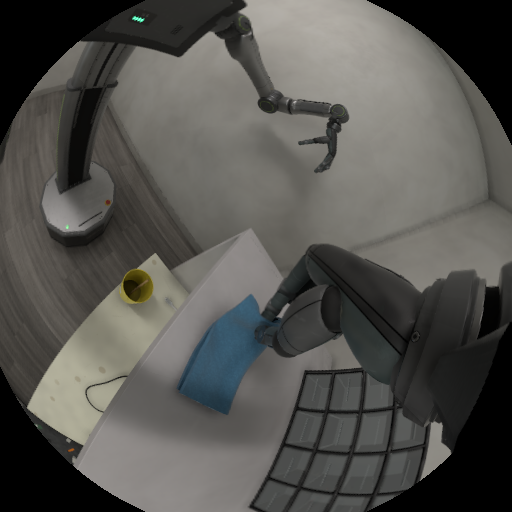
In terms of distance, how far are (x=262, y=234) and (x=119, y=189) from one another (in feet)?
4.215

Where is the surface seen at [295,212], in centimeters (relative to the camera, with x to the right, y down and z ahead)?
(25.0, -27.5, 101.9)

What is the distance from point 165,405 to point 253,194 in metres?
1.096

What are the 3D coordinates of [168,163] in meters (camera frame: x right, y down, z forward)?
(-0.719, -0.760, 1.104)

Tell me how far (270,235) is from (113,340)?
107.8 centimetres

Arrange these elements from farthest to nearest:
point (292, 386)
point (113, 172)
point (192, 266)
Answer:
point (113, 172)
point (192, 266)
point (292, 386)

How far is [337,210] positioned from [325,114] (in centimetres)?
57.3

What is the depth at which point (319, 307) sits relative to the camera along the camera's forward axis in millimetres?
80

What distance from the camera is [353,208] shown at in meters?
0.861

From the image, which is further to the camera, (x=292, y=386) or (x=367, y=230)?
(x=367, y=230)

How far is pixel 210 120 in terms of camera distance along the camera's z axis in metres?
0.819

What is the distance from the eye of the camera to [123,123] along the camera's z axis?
0.951m

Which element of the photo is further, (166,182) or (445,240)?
(166,182)

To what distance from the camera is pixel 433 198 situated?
573mm

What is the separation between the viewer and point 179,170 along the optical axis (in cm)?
111.4

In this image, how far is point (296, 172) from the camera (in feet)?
2.863

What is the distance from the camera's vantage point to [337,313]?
0.073m

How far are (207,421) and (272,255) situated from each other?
46.45 inches

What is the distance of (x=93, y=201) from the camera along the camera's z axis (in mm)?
649

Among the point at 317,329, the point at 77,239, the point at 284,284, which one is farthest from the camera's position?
the point at 77,239

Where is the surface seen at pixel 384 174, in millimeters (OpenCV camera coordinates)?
(722, -458, 670)

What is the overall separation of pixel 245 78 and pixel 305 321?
1.202 metres

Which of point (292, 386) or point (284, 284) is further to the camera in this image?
point (292, 386)
